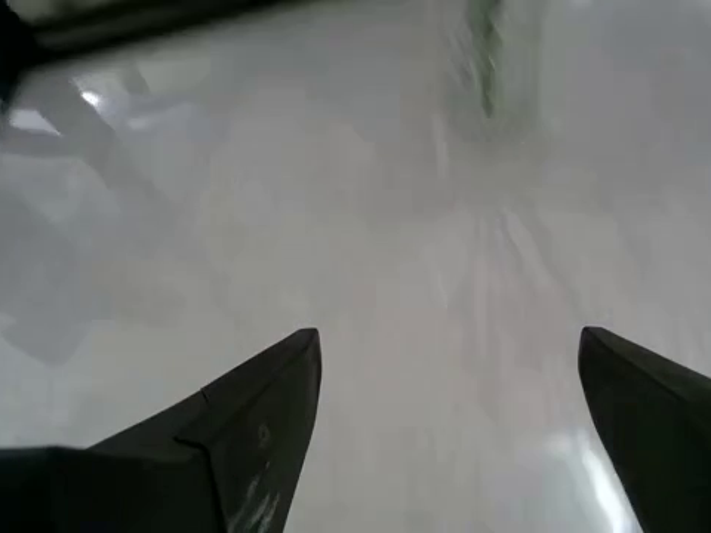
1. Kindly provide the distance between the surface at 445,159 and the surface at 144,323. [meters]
It's about 0.21 meters.
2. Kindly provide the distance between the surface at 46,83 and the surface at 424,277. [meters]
It's about 0.42 meters.
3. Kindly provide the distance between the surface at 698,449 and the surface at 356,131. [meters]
It's about 0.31 meters.
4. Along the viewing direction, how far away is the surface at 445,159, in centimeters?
The camera is 31 centimeters from the surface at 445,159.
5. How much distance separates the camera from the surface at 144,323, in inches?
11 inches, roughly.
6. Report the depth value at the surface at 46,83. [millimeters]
The camera is 465 millimeters from the surface at 46,83.
